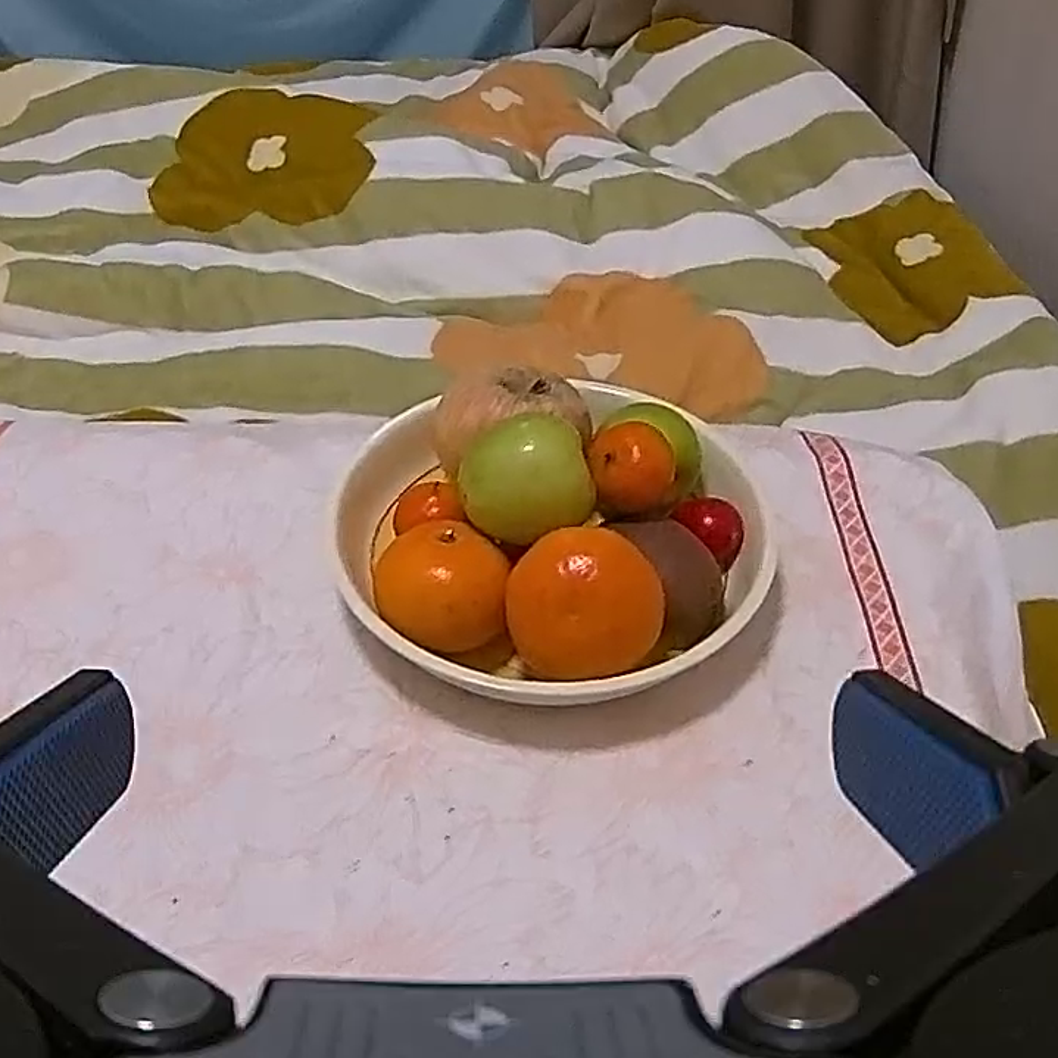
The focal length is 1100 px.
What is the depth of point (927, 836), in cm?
10.5
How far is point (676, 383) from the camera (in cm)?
89.2
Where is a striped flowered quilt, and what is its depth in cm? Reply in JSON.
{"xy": [690, 217], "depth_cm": 104.0}
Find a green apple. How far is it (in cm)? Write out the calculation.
Position in the image: (527, 481)
Endpoints: (460, 499), (585, 458)
Span in the image = sqrt((585 - 460)^2 + (499 - 458)^2) = 132 px
Real span: about 5.3 cm
Distance from the camera = focal length * real span / span in the image = 1100 * 5.3 / 132 = 44.2 cm
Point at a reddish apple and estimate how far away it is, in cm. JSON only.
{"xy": [715, 521], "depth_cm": 47.7}
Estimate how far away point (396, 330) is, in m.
0.953
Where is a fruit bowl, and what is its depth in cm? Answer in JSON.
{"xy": [396, 455], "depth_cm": 52.7}
